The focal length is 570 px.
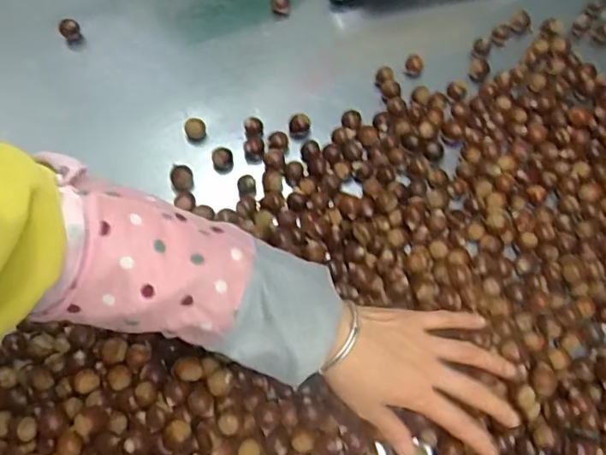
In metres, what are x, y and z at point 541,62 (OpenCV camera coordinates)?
(0.283, -0.196, 0.674)

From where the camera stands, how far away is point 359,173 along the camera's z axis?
59.9 cm

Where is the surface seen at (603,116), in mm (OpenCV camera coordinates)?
(335, -124, 633)

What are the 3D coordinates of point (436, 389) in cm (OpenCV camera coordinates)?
(11.0, 13.3, 46.5)

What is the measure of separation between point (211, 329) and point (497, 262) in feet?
1.046

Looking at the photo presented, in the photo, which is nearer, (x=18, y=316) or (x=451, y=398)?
(x=18, y=316)

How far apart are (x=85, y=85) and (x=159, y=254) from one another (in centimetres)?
40.2

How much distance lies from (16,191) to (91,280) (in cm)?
7.3

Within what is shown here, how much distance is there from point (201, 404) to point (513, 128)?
43.5 cm

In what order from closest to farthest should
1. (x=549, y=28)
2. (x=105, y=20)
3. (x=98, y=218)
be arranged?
(x=98, y=218), (x=549, y=28), (x=105, y=20)

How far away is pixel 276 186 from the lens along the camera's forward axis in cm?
59.3

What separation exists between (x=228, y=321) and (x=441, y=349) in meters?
0.194

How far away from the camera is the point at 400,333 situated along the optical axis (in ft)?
1.550

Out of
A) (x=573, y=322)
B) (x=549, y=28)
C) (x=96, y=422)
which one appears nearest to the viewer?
(x=96, y=422)

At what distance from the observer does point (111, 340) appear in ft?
1.668

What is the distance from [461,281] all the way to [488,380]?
93mm

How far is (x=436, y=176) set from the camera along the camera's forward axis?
1.982ft

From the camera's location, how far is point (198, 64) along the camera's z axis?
2.248 ft

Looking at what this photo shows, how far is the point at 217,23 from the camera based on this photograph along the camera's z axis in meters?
0.699

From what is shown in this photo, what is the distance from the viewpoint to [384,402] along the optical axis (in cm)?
45.3

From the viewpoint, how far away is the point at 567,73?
65.6 centimetres

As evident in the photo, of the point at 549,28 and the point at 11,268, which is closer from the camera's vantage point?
the point at 11,268

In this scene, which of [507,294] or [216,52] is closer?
[507,294]
